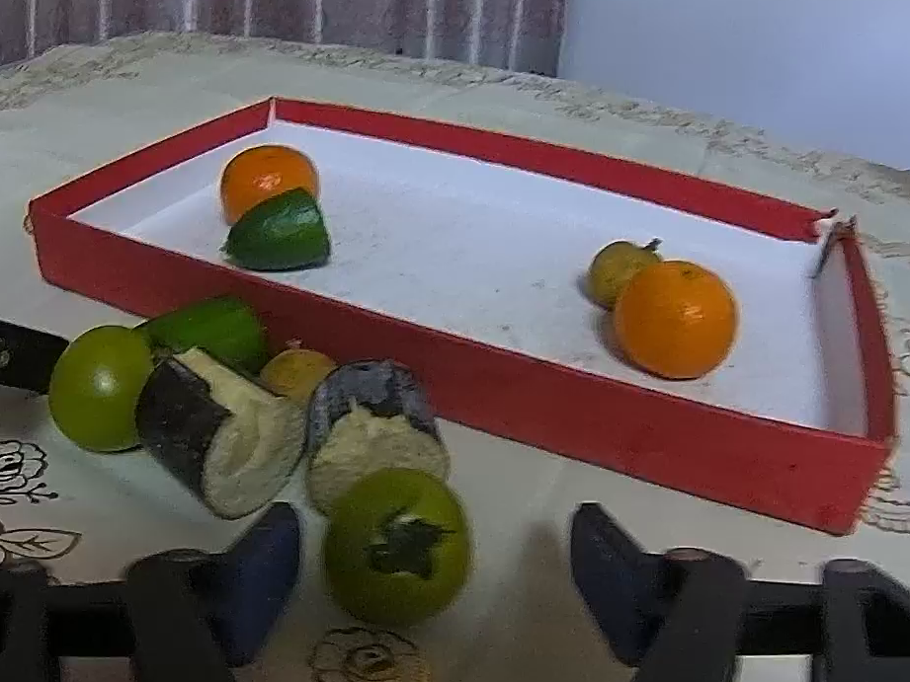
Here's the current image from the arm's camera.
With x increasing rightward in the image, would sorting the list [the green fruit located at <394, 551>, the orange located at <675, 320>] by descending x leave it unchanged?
No.
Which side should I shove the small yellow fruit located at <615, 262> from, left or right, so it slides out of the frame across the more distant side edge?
Right.
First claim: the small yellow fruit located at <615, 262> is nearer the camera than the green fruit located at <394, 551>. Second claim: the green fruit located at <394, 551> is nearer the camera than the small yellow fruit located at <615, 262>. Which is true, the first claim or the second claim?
The second claim.
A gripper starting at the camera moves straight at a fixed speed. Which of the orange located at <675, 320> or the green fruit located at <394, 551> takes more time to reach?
The orange.
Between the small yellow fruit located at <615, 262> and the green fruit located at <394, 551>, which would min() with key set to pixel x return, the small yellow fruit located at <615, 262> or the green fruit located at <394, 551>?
The green fruit.
